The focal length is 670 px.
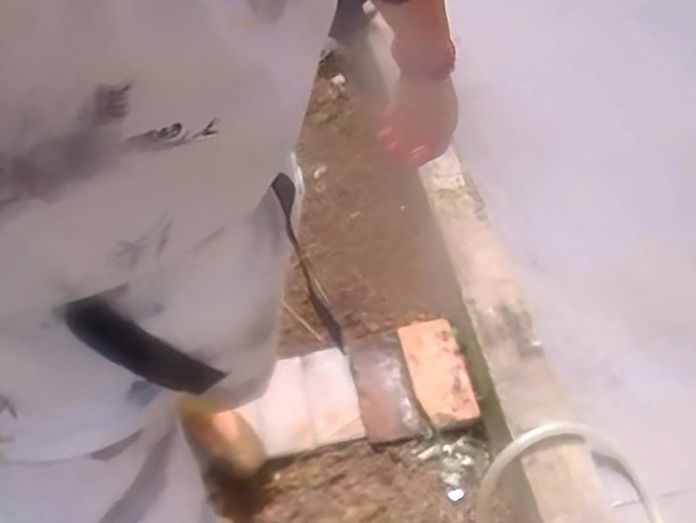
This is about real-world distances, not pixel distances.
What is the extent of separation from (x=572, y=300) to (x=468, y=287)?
0.310m

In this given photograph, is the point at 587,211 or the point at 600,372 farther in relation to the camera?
the point at 587,211

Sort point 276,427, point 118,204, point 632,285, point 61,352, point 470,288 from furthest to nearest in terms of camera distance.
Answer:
point 632,285 → point 470,288 → point 276,427 → point 61,352 → point 118,204

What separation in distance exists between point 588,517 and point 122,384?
0.905 metres

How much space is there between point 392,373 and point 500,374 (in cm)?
23.3

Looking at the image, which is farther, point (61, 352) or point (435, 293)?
point (435, 293)

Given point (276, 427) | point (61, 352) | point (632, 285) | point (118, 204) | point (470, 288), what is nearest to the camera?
point (118, 204)

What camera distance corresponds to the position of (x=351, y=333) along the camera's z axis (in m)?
1.465

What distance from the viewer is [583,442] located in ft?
3.937

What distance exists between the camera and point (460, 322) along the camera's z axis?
4.769 ft

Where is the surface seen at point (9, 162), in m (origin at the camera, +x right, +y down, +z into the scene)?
(-0.128, -0.038, 0.255)

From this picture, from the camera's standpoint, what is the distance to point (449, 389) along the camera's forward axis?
1.363m

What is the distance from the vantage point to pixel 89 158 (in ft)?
0.886

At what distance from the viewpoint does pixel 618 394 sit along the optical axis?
1445mm

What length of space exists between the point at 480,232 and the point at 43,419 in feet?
3.761

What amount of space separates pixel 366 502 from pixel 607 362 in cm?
62.4

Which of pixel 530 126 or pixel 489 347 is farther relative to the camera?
pixel 530 126

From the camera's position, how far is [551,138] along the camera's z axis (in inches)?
67.50

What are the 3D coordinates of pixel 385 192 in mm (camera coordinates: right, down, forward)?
(94, -171, 1669)

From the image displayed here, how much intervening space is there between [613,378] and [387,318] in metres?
0.510

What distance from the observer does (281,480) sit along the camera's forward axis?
4.182 ft

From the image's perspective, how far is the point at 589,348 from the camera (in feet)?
4.938

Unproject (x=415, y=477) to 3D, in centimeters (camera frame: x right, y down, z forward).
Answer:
(13.2, 42.0, 130.7)
